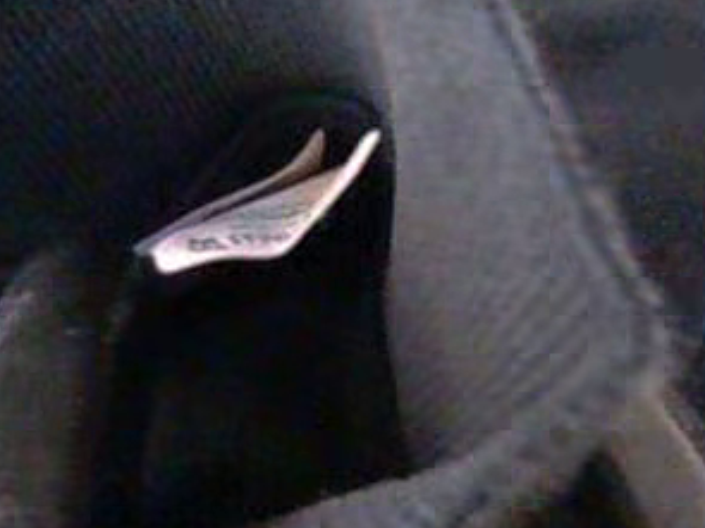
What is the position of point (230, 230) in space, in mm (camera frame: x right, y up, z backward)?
(-12, 3, -94)

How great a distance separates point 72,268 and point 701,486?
0.05 meters

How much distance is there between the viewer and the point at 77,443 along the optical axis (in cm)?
6.6

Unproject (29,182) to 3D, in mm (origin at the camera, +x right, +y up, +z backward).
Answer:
(-31, 8, -90)

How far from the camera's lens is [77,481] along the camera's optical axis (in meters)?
0.06

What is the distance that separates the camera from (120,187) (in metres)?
0.10

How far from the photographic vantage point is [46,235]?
9.8 centimetres

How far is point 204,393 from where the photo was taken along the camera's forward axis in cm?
9.6

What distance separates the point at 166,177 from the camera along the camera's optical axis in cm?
9.8

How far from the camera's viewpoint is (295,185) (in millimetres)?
96

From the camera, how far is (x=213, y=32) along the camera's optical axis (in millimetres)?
82

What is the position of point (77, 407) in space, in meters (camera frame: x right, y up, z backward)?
(-0.020, -0.010, -0.068)

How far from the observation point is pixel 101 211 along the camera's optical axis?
9.7cm
